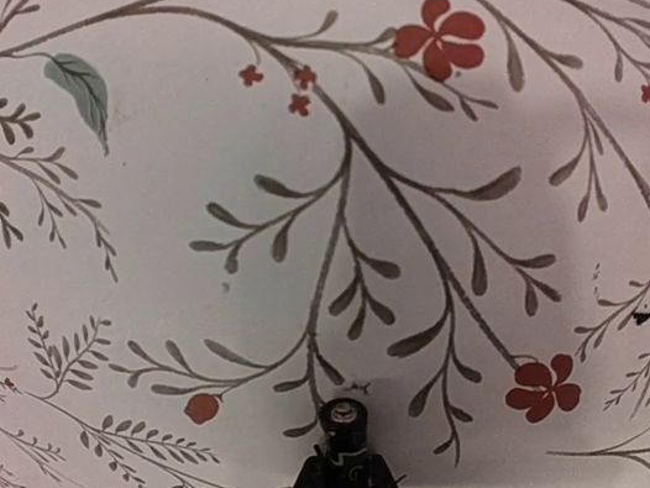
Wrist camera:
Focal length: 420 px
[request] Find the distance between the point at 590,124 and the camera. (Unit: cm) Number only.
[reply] 6.6
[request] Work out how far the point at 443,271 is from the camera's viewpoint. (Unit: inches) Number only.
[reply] 3.0
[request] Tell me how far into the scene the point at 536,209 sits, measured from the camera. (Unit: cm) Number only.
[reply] 7.2
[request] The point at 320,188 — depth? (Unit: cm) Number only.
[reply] 7.6
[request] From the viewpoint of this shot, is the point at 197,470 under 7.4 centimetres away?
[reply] No.
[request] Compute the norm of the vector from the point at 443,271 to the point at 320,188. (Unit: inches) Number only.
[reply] 1.1
